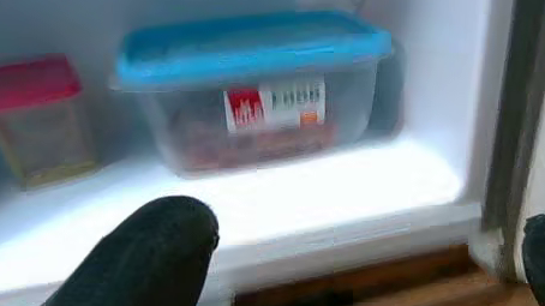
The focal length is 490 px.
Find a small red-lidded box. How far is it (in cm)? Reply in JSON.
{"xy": [28, 100], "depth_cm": 30.5}
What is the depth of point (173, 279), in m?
0.078
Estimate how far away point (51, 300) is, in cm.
6.3
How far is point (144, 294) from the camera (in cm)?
6.7
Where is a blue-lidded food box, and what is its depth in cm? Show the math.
Pixel: (257, 88)
Opposite edges: (143, 103), (374, 74)
Span in pixels = √((374 − 143)² + (103 − 74)²) = 233 px
True span ≈ 14.6 cm
Distance = focal length × true span ÷ span in pixels = 490 × 14.6 ÷ 233 = 30.7 cm
